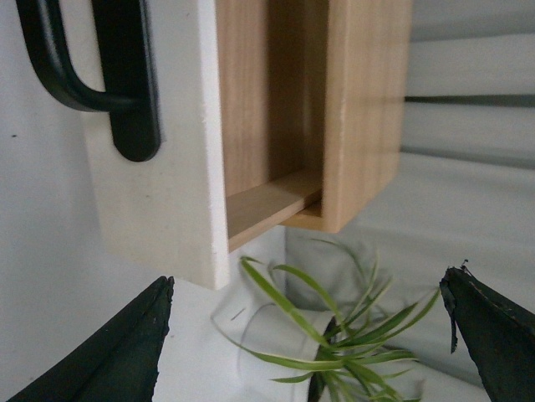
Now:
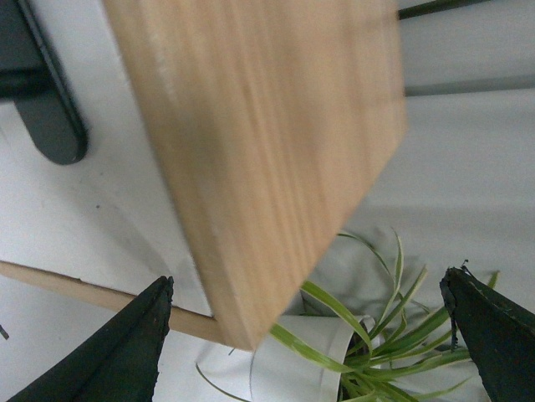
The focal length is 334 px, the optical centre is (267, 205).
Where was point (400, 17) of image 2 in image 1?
[406, 100]
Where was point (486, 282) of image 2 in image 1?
[432, 295]
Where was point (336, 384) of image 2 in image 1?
[314, 352]
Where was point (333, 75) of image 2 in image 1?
[376, 126]
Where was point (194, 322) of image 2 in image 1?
[307, 218]
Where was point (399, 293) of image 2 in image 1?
[368, 297]
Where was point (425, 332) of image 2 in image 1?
[382, 331]
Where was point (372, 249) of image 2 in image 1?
[353, 260]
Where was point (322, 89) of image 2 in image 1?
[371, 131]
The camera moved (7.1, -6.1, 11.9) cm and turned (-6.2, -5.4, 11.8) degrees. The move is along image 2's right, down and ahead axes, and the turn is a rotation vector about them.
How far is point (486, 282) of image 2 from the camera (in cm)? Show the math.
Match in image 1: (432, 295)
Lens distortion: small
Corrected for the turn = (432, 295) rotated by (6.2, 5.4, -11.8) degrees = (482, 221)
Shift in y = 221 - 282 = -61 px
Pixels from centre = 221 - 205 = 16 px
Depth = (focal length * move down - pixels from centre * move ahead) / shift = (334 * (-6.1) - 16 * 11.9) / (-61) = (-2037.4 - 190.4) / (-61) = -2227.8 / (-61) = 36.5 cm
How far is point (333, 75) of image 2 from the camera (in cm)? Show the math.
Match in image 1: (376, 126)
Lens distortion: small
Corrected for the turn = (376, 126) rotated by (6.2, 5.4, -11.8) degrees = (393, 58)
Shift in x = 393 - 333 = 60 px
Pixels from centre = 393 - 267 = 126 px
Depth = (focal length * move right - pixels from centre * move ahead) / shift = (334 * 7.1 - 126 * 11.9) / 60 = (2371.4 - 1499.4) / 60 = 872 / 60 = 14.5 cm
